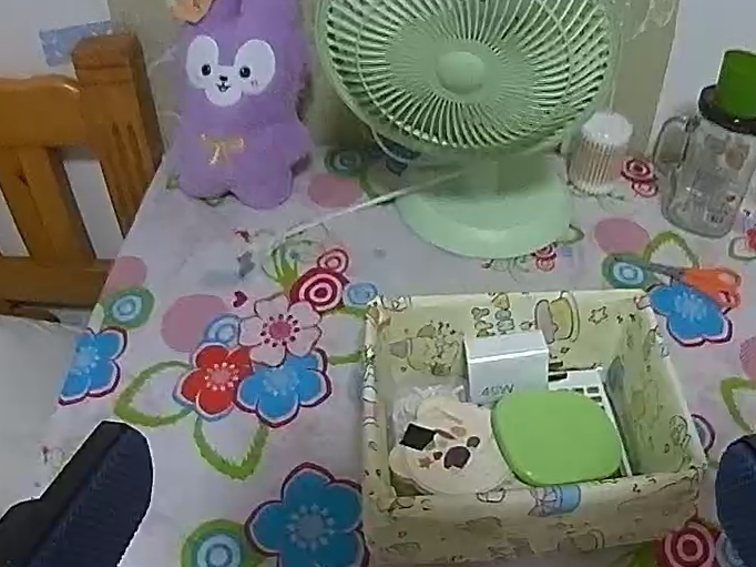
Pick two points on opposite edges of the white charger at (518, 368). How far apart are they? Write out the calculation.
Real size ≈ 5.8 cm
Edges: (466, 373), (550, 365)
Size in pixels = √((550 - 466)² + (373 - 365)²) = 84 px
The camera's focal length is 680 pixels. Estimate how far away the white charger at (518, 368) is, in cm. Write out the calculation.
Distance from the camera = focal length × real size / size in pixels = 680 × 5.8 / 84 = 47.0 cm
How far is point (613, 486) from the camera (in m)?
0.352
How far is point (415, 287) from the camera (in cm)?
59.9
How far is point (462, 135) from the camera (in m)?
0.510
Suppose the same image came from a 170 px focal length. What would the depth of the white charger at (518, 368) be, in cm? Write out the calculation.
Distance from the camera = focal length × real size / size in pixels = 170 × 5.8 / 84 = 11.7 cm
